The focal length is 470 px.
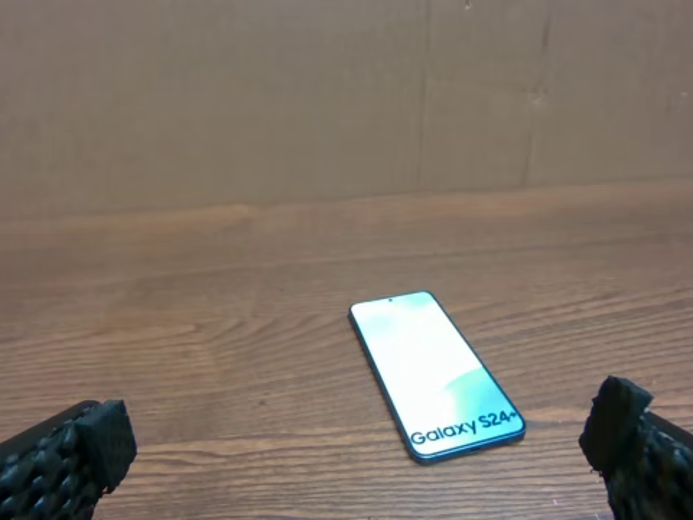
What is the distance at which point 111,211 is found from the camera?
1.990 feet

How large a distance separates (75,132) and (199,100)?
0.157 m

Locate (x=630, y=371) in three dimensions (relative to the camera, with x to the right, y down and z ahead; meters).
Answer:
(0.201, 0.079, 0.332)

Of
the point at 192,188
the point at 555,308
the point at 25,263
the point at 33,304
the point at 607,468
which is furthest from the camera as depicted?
the point at 192,188

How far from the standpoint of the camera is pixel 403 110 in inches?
23.13

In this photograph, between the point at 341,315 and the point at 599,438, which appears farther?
the point at 341,315

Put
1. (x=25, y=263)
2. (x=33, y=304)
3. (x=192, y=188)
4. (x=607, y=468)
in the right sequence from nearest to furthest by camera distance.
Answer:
(x=607, y=468) < (x=33, y=304) < (x=25, y=263) < (x=192, y=188)

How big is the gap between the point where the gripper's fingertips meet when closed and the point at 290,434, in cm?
21.7

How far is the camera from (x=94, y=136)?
566 millimetres

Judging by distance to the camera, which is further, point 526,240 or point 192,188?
point 192,188

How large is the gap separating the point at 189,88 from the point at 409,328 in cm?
39.1

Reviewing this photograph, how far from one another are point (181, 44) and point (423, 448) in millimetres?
493

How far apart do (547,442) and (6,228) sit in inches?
24.99

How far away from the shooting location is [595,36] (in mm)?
567

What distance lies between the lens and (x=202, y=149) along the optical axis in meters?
0.586

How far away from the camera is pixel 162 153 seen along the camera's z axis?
1.914 ft

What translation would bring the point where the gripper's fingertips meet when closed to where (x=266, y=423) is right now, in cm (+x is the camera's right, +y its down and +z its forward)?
(-5.0, 7.2, 20.8)

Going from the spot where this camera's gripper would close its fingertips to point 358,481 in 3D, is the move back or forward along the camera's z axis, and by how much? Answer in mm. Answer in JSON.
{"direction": "forward", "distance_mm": 171}

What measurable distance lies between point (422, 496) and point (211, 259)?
1.057 ft

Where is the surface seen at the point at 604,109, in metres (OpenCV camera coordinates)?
(0.336, -0.197, 0.611)

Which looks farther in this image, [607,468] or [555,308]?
[555,308]

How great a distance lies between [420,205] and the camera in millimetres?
588

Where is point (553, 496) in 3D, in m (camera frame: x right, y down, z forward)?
(0.113, 0.129, 0.255)

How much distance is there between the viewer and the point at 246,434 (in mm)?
297

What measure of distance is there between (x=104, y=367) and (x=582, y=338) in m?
0.368

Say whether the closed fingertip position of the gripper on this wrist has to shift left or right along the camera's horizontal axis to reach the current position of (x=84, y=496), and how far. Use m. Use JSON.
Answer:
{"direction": "left", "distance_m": 0.048}

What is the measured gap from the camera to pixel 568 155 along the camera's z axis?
0.637 metres
